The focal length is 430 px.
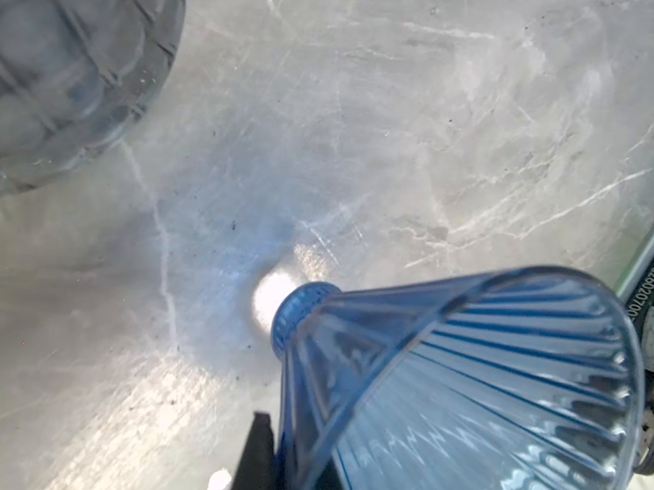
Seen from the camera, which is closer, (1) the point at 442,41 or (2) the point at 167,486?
(2) the point at 167,486

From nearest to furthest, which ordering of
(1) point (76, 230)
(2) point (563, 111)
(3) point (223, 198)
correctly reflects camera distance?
(1) point (76, 230) < (3) point (223, 198) < (2) point (563, 111)

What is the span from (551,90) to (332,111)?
0.427ft

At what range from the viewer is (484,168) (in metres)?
0.209

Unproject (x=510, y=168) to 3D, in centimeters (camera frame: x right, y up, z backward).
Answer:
(8.9, 3.6, -21.8)

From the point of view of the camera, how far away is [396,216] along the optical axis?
18.7cm

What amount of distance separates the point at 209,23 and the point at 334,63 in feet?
0.163

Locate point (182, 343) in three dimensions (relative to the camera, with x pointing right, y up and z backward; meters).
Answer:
(-0.051, -0.031, -0.149)

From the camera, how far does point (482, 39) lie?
0.646ft

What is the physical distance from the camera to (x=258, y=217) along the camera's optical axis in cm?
15.5

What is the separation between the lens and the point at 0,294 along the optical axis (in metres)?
0.119

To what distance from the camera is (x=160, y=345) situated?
0.145 m

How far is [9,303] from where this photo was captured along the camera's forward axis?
0.397ft

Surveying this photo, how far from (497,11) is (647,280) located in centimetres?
18.5

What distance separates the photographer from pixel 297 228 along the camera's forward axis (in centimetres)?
16.4

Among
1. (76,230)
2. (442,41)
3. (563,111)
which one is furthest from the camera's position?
(563,111)

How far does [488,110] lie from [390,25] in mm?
65

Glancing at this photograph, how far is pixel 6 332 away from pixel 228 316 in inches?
2.69

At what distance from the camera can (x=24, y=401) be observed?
0.128 metres

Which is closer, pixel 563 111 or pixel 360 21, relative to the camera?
pixel 360 21

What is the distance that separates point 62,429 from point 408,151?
0.158m

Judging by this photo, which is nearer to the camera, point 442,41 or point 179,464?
point 179,464

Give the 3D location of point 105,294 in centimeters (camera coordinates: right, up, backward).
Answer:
(-7.1, -1.5, -13.4)
